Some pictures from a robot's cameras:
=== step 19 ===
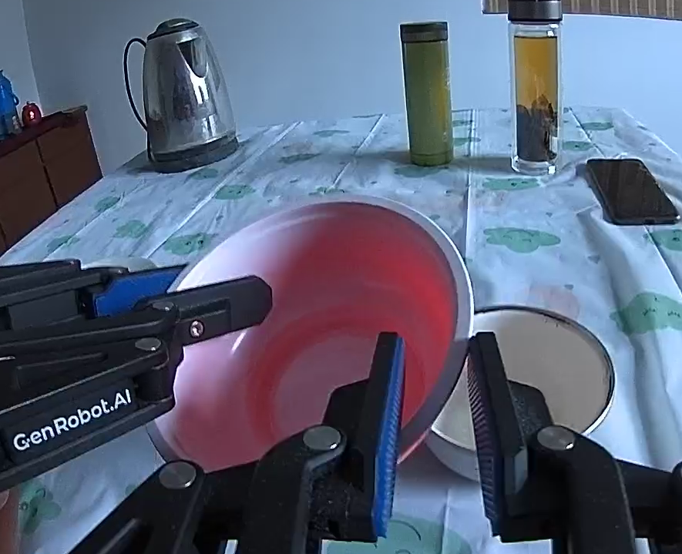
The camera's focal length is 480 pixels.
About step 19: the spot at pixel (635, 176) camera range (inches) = 18.2
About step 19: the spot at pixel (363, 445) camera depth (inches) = 3.2
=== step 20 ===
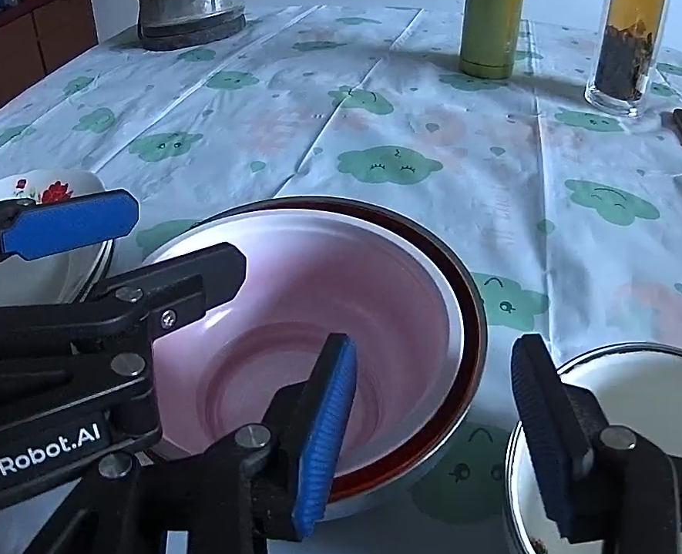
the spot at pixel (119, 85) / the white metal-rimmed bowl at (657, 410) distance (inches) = 22.8
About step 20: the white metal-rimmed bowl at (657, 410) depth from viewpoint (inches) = 5.7
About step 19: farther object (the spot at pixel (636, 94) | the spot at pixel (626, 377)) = spot at pixel (636, 94)
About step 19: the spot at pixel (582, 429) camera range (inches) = 7.4
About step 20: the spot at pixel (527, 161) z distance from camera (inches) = 12.5
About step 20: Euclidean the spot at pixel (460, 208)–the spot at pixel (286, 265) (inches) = 5.4
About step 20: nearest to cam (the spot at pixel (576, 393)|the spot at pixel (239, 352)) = spot at pixel (576, 393)
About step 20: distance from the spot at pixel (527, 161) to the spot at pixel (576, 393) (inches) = 10.5
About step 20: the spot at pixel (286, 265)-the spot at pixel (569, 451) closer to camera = spot at pixel (569, 451)
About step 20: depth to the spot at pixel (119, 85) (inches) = 19.0
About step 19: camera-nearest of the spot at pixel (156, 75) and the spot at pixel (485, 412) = spot at pixel (485, 412)
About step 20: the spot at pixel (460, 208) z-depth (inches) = 11.2
